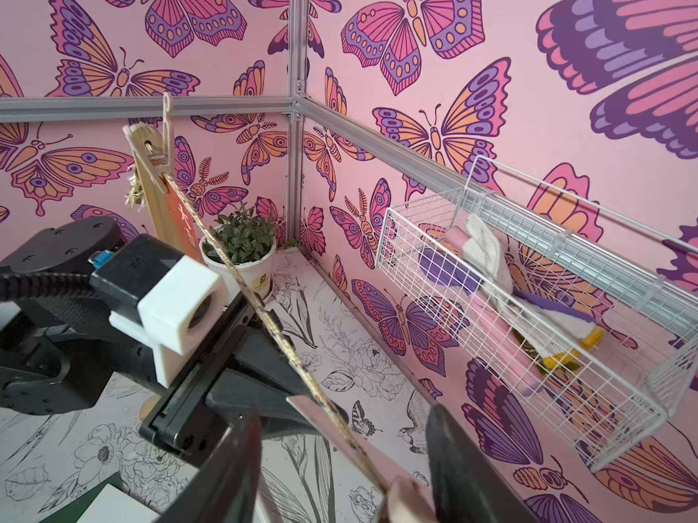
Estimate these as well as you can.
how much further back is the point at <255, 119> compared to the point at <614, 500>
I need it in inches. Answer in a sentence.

Along the optical axis, the point at <255, 119> lies beyond the point at <614, 500> by 12.4 in.

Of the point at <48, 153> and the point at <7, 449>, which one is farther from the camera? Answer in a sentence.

Between the point at <7, 449> and the point at <48, 153>, the greater distance from the camera belongs to the point at <48, 153>.

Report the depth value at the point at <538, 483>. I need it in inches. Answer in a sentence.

Seen from the camera, the point at <538, 483> lies at a depth of 19.2 in.

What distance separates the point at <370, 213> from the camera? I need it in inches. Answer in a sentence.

The camera sees the point at <370, 213> at a depth of 25.8 in.

